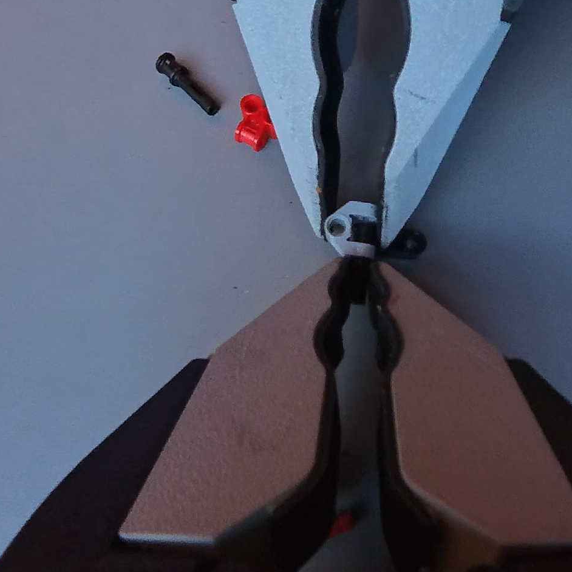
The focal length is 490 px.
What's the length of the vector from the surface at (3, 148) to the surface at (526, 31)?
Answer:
18.6 cm.
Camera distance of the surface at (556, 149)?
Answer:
16.1 cm.
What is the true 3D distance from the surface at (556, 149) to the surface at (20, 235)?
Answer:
17.8 cm.
